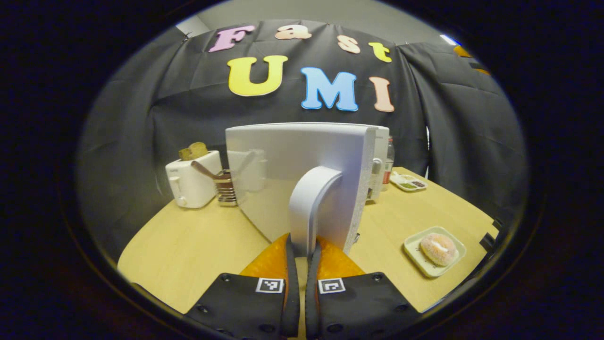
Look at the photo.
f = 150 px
Let me know the depth of pixel (334, 240). Measure in inches. Number only.
4.9
Measure pixel (232, 276) to pixel (204, 219), straight line. Measure in inches. Number only.
15.5
Is pixel (375, 121) further back in the scene than pixel (251, 265)? Yes or no?
yes
Can you tell how far pixel (232, 276) is from the camera? Measure in inches. Number only.
2.4
please estimate depth for pixel (381, 205)
Measure in inches. Number only.
17.2
checking depth order, pixel (204, 219) or pixel (230, 212) nearer the camera?
pixel (204, 219)
